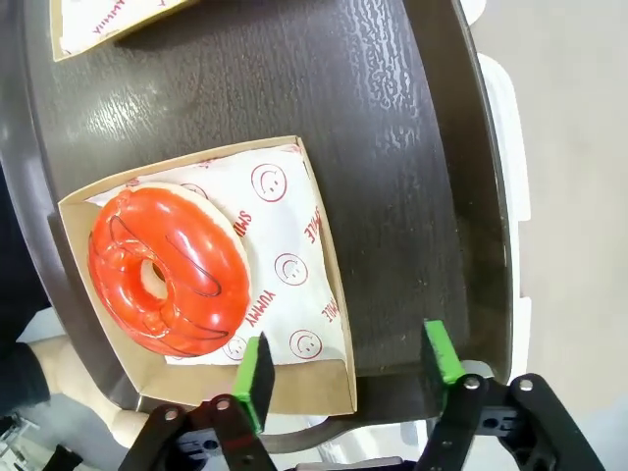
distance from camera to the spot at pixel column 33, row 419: 8.6 ft
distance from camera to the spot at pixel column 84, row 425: 8.0 ft
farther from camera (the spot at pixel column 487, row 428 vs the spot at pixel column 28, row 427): the spot at pixel column 28, row 427
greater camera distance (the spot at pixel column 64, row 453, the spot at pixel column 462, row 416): the spot at pixel column 64, row 453
